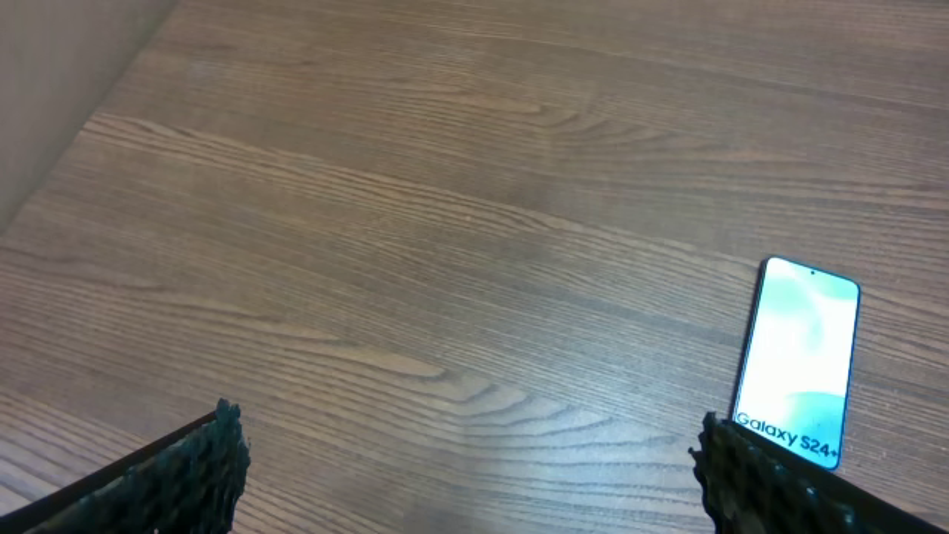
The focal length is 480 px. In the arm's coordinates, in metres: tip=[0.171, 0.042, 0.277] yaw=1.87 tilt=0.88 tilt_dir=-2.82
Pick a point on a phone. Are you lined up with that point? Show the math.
Phone: pixel (802, 333)
Going straight down, the gripper lands at: (483, 470)
Offset right in the picture ~ 0.253 m
Offset up in the picture ~ 0.100 m
Picture right, in the arm's axes = (cos(yaw), sin(yaw)) = (cos(1.87), sin(1.87)) = (-0.295, 0.956)
Picture up, in the arm's axes = (-sin(yaw), cos(yaw)) = (-0.956, -0.295)
Move = offset right * picture right + offset up * picture up = 0.253 * (-0.295, 0.956) + 0.100 * (-0.956, -0.295) = (-0.170, 0.212) m
New position = tip + move = (0.171, 0.042) + (-0.170, 0.212) = (0.001, 0.254) m
Distance to move = sqrt((-0.170)**2 + 0.212**2) = 0.272 m
Lined up (within 0.02 m)? 0.272 >= 0.02, so no
